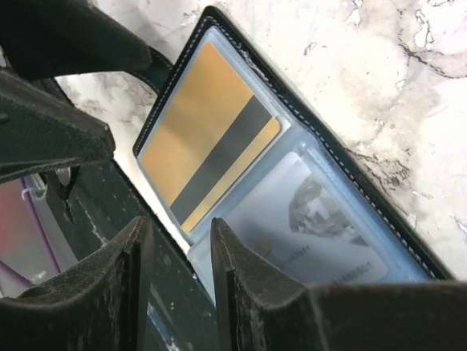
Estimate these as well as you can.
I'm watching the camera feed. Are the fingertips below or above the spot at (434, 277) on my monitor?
Above
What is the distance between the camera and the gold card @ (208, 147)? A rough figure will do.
Roughly 17 cm
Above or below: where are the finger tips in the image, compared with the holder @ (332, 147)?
Below
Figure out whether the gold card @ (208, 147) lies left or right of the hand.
Right
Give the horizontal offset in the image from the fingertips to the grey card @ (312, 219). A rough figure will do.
5 cm to the right
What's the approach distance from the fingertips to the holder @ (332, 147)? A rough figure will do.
Roughly 1 cm
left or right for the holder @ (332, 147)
Right
